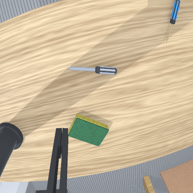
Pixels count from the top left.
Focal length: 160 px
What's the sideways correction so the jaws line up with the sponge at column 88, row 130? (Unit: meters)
0.046 m right.
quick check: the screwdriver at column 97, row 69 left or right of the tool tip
Right.
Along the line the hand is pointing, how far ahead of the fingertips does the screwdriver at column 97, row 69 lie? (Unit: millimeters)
215 mm.
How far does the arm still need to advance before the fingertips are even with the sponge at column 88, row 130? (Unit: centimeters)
20.4 cm.
